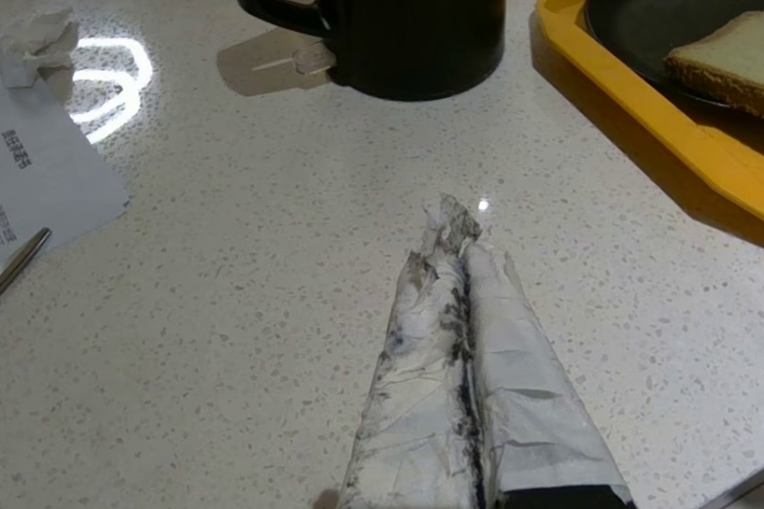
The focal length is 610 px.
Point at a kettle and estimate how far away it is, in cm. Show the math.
Position in the image: (418, 21)
Edges: (275, 25), (504, 25)
Span in the image = 504 - 275 = 229 px
Actual span ≈ 16.1 cm
Distance from the camera = focal length * actual span / span in the image = 610 * 16.1 / 229 = 42.9 cm
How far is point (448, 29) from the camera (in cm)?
40.9
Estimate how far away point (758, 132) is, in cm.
40.6
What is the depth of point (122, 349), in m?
0.341
